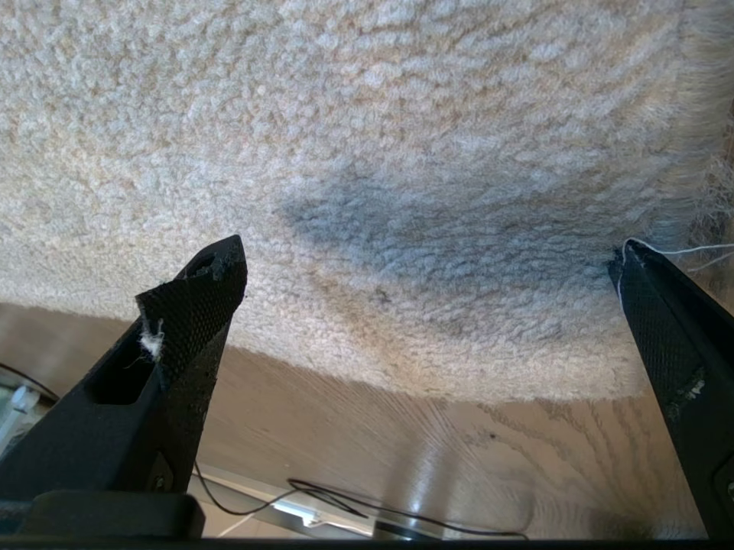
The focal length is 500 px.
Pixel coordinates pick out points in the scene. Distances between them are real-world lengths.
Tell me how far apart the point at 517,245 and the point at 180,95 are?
10.5 cm

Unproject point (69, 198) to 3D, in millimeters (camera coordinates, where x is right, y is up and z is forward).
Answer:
(-120, 31, 208)

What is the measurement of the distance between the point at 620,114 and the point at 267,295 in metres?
0.17

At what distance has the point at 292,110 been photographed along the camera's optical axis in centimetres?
13.2

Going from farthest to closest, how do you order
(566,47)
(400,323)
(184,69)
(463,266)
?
(400,323) > (463,266) > (184,69) > (566,47)

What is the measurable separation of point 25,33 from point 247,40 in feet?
0.22

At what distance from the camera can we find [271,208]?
0.17 metres

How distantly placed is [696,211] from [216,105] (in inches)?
5.04

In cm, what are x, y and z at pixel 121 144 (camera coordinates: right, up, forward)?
(-8.0, 4.2, 16.7)

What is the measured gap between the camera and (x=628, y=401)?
0.719 feet

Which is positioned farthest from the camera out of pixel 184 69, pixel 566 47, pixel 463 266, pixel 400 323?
pixel 400 323

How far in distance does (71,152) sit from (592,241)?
0.17 meters

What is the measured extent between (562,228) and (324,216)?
75 mm

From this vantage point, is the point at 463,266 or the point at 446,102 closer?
the point at 446,102

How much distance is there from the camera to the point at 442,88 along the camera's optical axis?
0.368 feet

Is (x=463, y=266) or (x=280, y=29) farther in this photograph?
(x=463, y=266)

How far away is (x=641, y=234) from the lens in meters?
0.13

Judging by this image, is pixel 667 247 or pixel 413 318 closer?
pixel 667 247

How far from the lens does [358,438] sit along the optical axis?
0.40 m

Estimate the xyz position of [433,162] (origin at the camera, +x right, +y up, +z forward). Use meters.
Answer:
(0.018, 0.030, 0.132)

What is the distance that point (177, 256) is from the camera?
22.3 cm

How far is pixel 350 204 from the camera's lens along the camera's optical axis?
0.518ft

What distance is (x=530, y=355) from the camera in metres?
0.21
